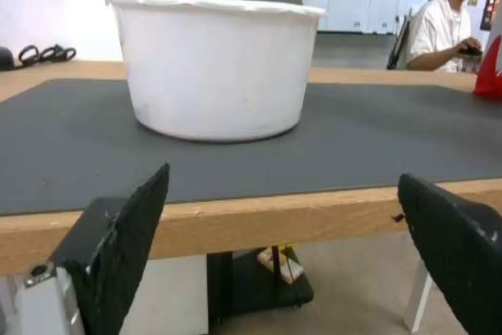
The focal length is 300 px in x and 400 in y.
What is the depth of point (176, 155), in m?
0.27
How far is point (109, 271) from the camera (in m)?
0.09
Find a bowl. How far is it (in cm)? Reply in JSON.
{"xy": [213, 64], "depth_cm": 25.7}
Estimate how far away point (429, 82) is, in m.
0.72
